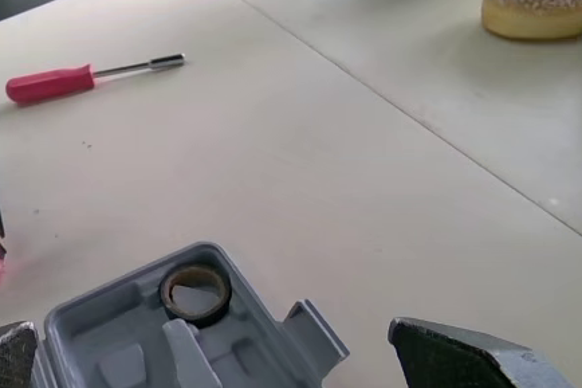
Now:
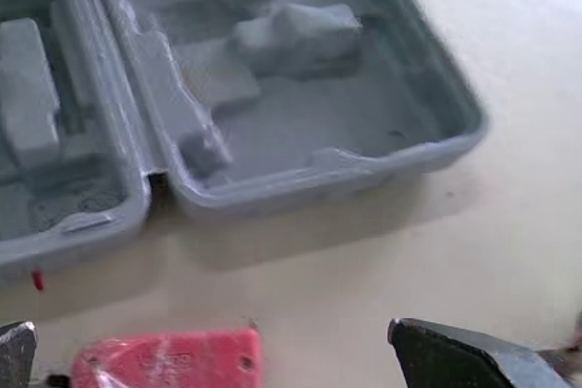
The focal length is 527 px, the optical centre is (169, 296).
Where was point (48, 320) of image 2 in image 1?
out of view
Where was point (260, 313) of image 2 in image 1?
out of view
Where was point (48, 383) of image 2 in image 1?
out of view
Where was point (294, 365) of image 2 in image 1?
out of view
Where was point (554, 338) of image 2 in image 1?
out of view
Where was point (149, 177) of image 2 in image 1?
out of view
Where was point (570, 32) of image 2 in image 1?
hidden
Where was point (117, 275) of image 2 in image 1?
out of view
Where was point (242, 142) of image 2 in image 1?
out of view
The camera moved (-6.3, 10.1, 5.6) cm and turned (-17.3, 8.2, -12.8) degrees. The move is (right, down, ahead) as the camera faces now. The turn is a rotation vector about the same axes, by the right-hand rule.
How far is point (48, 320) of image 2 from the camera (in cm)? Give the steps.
In image 1: out of view, so can't triangulate
Estimated depth: about 17.2 cm
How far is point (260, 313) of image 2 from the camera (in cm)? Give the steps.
In image 1: out of view, so can't triangulate
Estimated depth: about 17.5 cm
